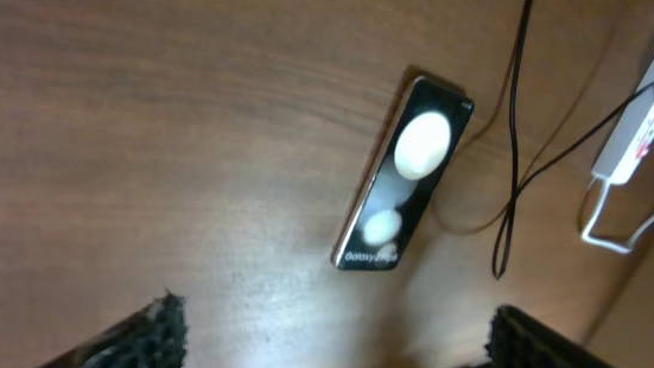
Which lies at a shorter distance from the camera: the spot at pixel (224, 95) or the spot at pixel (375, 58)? Of the spot at pixel (224, 95) and the spot at pixel (375, 58), nearest the camera position is the spot at pixel (224, 95).
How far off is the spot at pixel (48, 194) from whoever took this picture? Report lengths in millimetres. The depth at the spot at pixel (48, 194) is 202 mm.
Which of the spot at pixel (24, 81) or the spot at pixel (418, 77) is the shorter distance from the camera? Looking at the spot at pixel (24, 81) and the spot at pixel (418, 77), what sits nearer the lens is the spot at pixel (24, 81).
